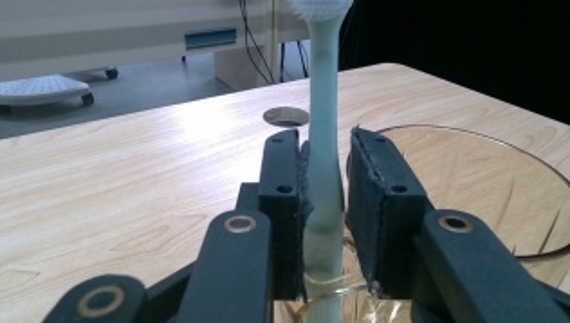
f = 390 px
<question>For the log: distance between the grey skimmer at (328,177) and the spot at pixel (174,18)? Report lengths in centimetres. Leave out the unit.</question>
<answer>not in the image</answer>
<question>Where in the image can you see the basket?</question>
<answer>no basket in this image</answer>
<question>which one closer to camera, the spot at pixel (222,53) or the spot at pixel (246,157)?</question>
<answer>spot at pixel (246,157)</answer>
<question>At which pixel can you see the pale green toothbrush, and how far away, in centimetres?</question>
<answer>(323,148), 9.6 centimeters</answer>
